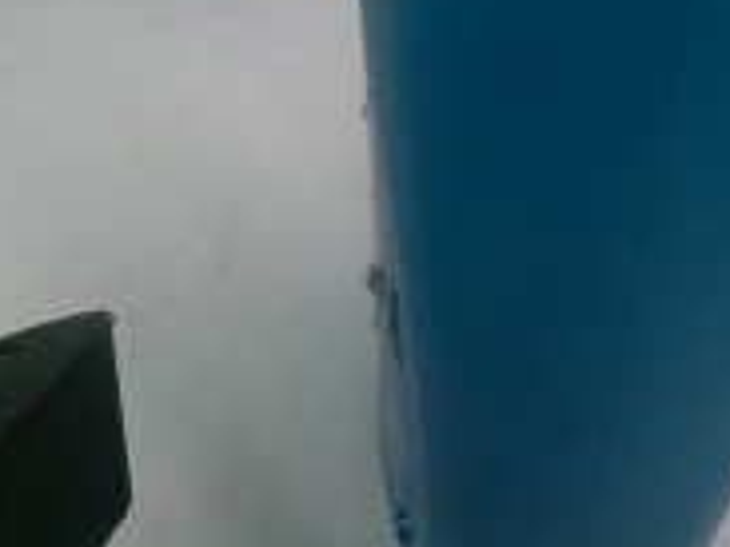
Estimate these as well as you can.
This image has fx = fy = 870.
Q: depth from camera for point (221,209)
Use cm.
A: 24.8 cm
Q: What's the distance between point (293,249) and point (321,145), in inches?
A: 1.7 in
